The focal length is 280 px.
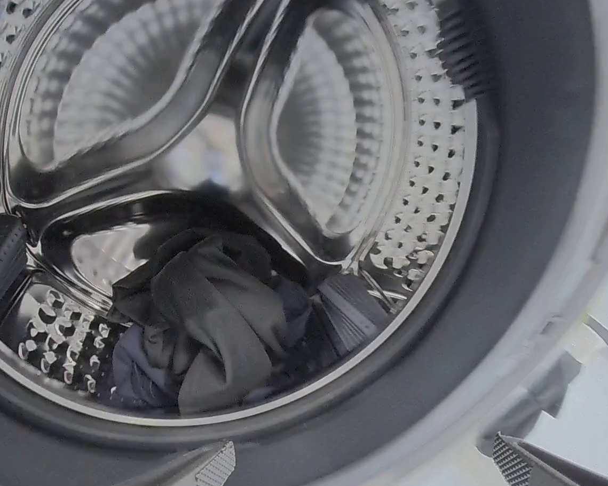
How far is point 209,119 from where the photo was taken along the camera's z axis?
27.4 centimetres

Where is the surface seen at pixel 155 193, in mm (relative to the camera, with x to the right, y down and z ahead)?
(-166, -59, 303)

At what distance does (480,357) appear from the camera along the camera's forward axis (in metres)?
0.121

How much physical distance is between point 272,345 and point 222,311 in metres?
0.047

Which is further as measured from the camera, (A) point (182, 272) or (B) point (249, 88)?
(B) point (249, 88)

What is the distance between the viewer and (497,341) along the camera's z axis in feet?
0.374

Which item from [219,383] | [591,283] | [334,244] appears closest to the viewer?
[591,283]

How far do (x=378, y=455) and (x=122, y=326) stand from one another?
29.8cm

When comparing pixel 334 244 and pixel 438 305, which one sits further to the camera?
pixel 334 244

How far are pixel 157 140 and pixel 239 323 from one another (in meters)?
0.209

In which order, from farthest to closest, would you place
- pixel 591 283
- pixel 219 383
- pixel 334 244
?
1. pixel 334 244
2. pixel 219 383
3. pixel 591 283

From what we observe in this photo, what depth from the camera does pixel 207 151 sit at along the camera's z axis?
294 millimetres

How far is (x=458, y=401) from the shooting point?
12.4cm

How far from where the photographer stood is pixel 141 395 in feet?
0.773

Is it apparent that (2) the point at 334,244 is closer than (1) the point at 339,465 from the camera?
No

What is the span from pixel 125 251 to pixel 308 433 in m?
0.296

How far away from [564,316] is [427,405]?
4.34 inches

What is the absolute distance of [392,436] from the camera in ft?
0.453

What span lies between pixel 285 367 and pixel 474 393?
0.145 m

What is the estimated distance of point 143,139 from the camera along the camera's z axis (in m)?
0.269

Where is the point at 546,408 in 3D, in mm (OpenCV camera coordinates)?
(361, 235, 264)

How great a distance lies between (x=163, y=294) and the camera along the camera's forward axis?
7.86 inches

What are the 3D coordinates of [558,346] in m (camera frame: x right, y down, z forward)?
(0.177, 0.065, 0.134)
